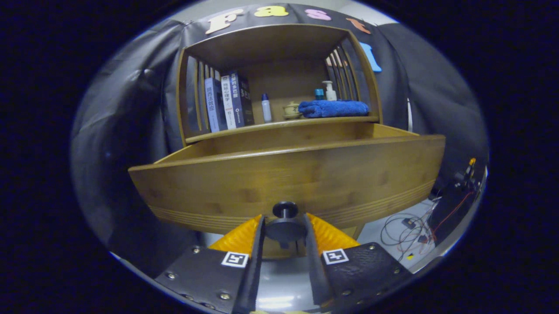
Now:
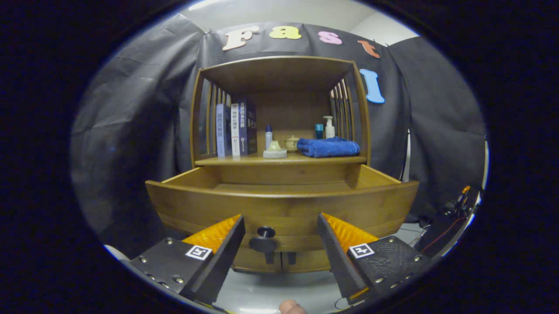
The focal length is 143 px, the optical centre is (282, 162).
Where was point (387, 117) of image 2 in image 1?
[386, 85]
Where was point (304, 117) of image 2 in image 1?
[301, 85]
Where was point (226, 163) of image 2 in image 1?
[222, 134]
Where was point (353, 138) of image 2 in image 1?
[359, 99]
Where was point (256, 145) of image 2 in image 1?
[253, 117]
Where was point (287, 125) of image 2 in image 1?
[283, 94]
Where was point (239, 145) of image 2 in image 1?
[234, 117]
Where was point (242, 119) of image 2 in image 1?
[234, 90]
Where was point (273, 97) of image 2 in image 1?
[265, 68]
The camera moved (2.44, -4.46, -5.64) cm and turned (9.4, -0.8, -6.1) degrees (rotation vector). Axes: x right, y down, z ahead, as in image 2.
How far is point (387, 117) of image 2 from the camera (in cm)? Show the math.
Match in image 1: (386, 85)
Lens distortion: too large to triangulate
Estimated depth ≈ 72.5 cm
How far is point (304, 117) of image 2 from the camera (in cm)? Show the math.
Match in image 1: (301, 85)
Lens distortion: too large to triangulate
Estimated depth ≈ 70.4 cm
